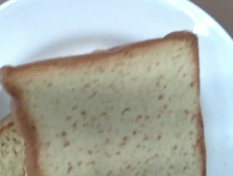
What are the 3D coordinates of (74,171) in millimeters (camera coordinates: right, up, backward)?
(-23, -45, -174)

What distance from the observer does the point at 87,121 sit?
17.3cm

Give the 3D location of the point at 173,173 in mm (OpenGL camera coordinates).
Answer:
(34, -51, -198)

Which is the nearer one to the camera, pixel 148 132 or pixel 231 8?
pixel 148 132

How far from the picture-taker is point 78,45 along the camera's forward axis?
20.6cm

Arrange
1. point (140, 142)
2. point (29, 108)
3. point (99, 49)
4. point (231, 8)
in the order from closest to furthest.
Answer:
1. point (29, 108)
2. point (140, 142)
3. point (99, 49)
4. point (231, 8)

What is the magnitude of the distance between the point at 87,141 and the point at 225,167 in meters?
0.111

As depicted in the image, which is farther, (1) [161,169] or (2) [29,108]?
(1) [161,169]

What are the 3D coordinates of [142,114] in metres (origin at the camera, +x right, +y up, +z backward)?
(0.014, -0.015, -0.184)

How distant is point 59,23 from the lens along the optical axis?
0.194m

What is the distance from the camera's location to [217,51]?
0.213 meters

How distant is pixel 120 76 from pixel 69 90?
0.029m

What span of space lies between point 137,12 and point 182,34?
0.031 meters

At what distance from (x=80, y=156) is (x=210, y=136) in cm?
10.1

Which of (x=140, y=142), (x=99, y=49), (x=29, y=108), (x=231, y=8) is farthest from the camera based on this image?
(x=231, y=8)

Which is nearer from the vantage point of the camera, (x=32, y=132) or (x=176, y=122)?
(x=32, y=132)

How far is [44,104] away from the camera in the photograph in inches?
6.43

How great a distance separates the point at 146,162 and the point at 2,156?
8.5 cm

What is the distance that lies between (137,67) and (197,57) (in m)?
0.042

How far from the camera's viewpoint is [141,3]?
0.198 m

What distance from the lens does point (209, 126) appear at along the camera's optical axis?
23.0 cm

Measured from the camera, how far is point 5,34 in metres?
0.185

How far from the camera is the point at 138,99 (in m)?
0.182
